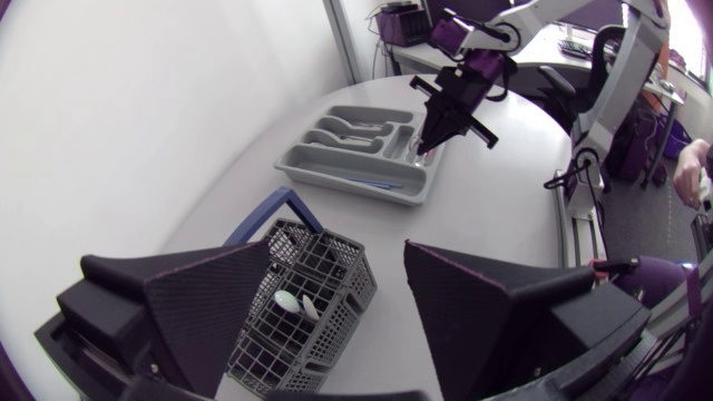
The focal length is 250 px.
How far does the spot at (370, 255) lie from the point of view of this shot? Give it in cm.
approximately 41.2 centimeters
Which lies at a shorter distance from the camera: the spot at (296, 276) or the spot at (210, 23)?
the spot at (296, 276)
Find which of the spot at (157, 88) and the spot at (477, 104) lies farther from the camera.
the spot at (157, 88)
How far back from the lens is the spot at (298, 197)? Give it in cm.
approximately 27.4 centimeters
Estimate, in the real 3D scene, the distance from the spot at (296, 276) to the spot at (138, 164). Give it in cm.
approximately 55.7 centimeters
